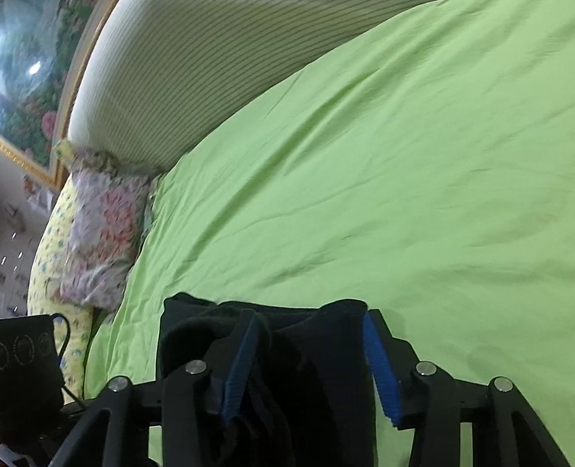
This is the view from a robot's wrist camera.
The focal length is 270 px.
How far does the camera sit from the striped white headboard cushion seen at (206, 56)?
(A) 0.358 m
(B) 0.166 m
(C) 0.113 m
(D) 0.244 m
(A) 0.358 m
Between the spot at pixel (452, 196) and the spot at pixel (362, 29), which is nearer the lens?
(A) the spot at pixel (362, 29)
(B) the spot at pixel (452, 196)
(B) the spot at pixel (452, 196)
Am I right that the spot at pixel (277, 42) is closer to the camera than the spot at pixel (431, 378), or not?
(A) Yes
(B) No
(B) No
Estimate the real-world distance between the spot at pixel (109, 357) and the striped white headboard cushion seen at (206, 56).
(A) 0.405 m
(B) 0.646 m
(B) 0.646 m
